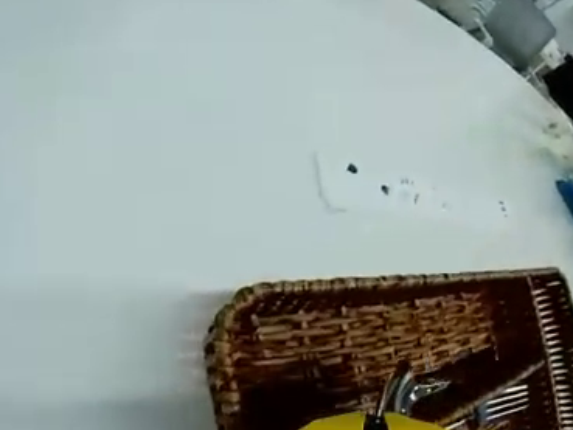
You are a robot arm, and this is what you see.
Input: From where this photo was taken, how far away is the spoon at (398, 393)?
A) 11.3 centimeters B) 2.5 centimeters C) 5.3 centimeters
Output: A) 11.3 centimeters
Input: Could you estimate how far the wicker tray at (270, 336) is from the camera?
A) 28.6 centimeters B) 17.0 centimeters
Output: B) 17.0 centimeters
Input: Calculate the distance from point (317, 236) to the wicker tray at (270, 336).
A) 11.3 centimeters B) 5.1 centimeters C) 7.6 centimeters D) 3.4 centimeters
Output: C) 7.6 centimeters
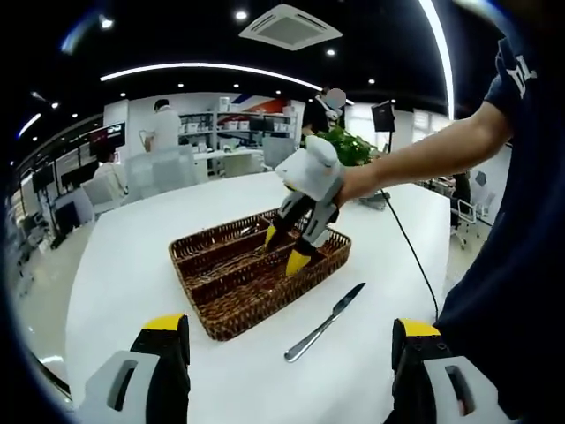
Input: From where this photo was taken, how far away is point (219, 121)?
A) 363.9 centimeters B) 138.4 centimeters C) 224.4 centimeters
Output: A) 363.9 centimeters
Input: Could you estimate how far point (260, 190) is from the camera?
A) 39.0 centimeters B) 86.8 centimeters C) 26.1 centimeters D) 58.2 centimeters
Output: B) 86.8 centimeters
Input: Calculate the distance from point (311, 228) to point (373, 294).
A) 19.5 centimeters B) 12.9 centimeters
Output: A) 19.5 centimeters
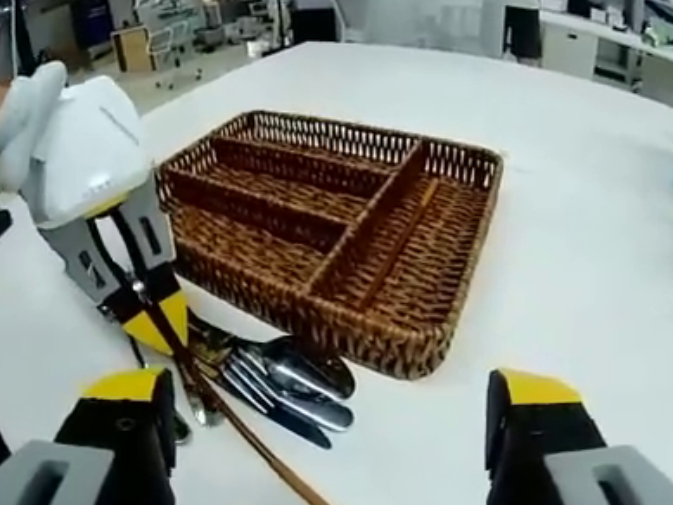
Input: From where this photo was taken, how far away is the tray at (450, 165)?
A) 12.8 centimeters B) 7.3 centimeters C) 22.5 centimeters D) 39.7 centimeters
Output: D) 39.7 centimeters
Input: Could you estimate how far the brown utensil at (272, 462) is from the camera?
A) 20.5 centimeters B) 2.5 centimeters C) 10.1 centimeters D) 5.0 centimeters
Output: A) 20.5 centimeters
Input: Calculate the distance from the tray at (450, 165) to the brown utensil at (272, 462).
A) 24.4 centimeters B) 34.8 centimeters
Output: B) 34.8 centimeters
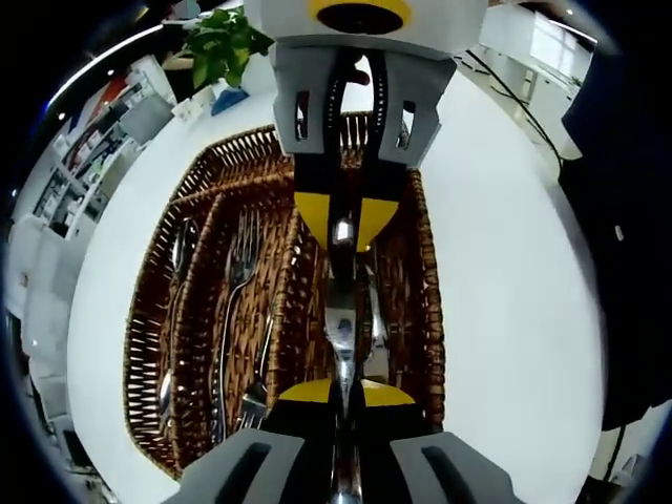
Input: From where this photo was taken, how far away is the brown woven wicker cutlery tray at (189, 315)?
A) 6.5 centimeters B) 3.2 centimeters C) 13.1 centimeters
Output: C) 13.1 centimeters
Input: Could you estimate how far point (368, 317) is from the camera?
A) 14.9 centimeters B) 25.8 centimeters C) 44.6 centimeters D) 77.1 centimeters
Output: A) 14.9 centimeters
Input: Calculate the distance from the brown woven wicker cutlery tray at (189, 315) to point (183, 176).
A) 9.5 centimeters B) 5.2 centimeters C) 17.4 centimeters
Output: C) 17.4 centimeters
